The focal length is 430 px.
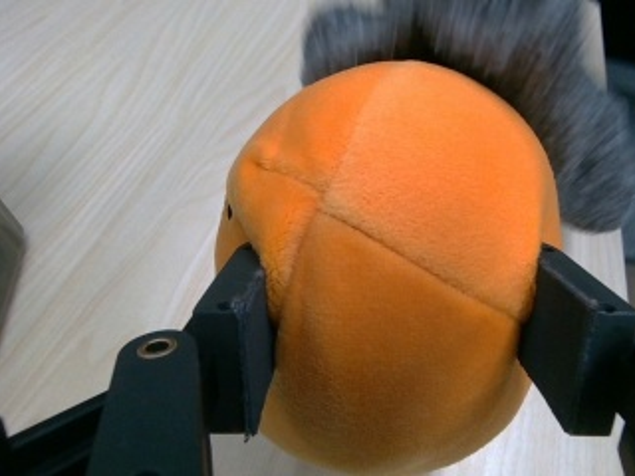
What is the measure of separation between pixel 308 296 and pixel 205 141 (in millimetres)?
241

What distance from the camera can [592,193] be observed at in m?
0.140

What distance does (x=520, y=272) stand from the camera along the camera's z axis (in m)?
0.083

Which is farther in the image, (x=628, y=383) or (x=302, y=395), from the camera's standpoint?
(x=302, y=395)

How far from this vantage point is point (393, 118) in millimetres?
86

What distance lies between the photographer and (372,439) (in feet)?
0.280

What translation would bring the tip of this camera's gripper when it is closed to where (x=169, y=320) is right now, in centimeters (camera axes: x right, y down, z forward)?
(-9.4, 3.4, 11.2)

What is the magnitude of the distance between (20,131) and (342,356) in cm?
33.1

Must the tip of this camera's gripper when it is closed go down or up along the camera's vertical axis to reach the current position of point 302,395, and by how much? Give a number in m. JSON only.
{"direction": "down", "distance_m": 0.024}

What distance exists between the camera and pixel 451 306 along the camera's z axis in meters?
0.081

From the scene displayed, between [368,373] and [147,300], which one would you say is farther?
[147,300]

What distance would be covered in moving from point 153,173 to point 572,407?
27.1cm

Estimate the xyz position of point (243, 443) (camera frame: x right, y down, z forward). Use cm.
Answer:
(-3.1, 8.8, 18.8)

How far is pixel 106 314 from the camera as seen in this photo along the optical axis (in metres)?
0.230

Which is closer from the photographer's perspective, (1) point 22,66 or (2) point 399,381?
(2) point 399,381

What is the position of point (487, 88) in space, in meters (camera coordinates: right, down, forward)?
(0.042, -0.037, 0.103)

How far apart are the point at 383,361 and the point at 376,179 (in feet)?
0.116

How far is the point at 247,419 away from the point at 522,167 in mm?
74

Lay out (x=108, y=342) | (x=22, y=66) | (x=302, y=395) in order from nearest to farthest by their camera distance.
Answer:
1. (x=302, y=395)
2. (x=108, y=342)
3. (x=22, y=66)

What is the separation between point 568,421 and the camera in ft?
0.232

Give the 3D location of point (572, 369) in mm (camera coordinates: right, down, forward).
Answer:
(44, 23, 70)

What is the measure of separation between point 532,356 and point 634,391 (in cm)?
2.1

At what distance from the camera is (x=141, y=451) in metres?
0.050

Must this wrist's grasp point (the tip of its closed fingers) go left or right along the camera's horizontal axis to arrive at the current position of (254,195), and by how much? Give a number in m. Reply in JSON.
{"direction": "left", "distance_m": 0.033}

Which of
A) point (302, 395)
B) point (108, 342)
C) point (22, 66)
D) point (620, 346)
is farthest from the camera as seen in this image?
point (22, 66)

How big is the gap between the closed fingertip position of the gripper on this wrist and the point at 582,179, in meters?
0.078

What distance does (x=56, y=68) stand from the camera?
0.362 meters
